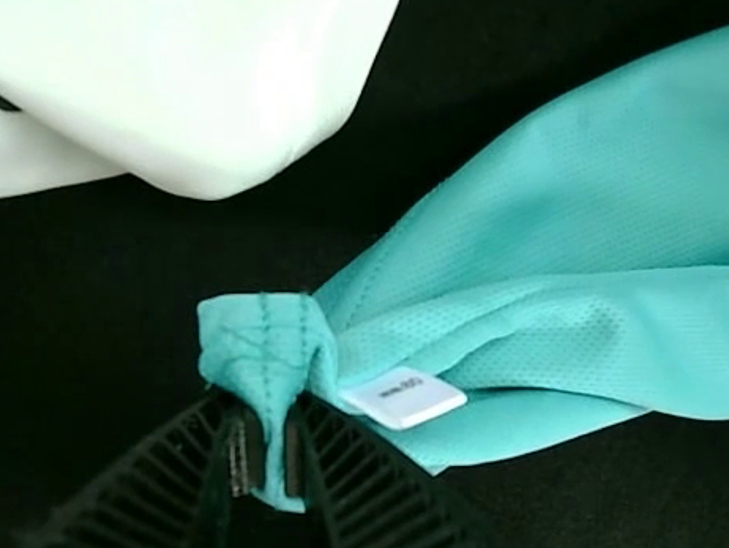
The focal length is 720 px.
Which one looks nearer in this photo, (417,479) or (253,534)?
(417,479)

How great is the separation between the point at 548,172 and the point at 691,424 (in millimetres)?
85

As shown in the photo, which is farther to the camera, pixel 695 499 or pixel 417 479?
pixel 695 499

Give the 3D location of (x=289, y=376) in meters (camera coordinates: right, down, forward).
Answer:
(-0.013, 0.018, 0.127)

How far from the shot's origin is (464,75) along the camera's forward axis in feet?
0.560

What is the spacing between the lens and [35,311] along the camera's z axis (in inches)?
7.34

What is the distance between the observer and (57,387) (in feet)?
0.634

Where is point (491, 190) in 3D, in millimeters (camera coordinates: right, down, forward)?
(28, -18, 161)

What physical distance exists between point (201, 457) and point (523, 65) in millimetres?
117

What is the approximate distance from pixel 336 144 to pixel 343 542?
0.108 m

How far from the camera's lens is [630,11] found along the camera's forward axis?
167 mm

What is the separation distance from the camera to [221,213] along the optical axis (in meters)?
0.179

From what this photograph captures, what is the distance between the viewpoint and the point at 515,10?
16.7cm

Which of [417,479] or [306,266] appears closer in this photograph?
[417,479]

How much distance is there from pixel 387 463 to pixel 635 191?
9.7cm

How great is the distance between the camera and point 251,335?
0.128 m

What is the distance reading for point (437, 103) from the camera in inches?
6.78

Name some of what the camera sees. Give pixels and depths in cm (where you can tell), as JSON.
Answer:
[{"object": "teal shirt", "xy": [603, 261], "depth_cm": 16.7}, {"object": "white shirt", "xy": [84, 57]}]
